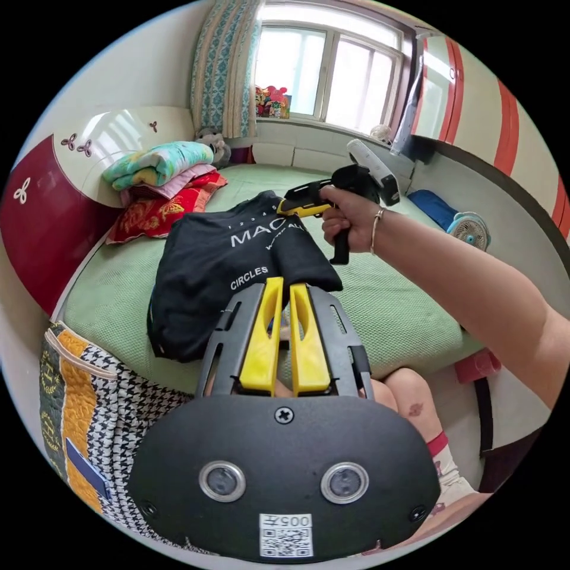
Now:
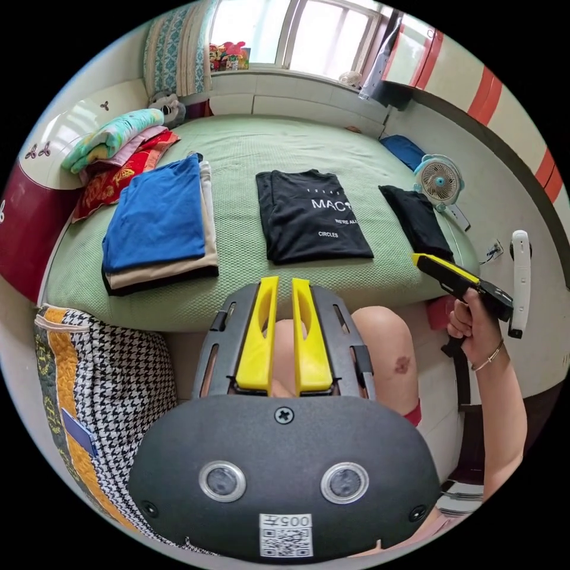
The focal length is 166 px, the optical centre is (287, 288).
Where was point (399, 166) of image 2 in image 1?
[429, 222]
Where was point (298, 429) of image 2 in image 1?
on the gripper
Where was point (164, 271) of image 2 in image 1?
hidden
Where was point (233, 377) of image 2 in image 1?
on the gripper
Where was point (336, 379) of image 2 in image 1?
on the gripper
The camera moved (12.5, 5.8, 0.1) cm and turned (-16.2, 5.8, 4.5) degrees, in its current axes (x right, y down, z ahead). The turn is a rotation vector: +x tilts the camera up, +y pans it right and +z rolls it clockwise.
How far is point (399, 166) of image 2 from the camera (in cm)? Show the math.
In image 1: (429, 222)
Lens distortion: too large to triangulate
Estimated depth ≈ 82.4 cm
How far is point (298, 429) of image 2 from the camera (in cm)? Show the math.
In image 1: it moves with the camera, so can't triangulate
Estimated depth ≈ 4.3 cm
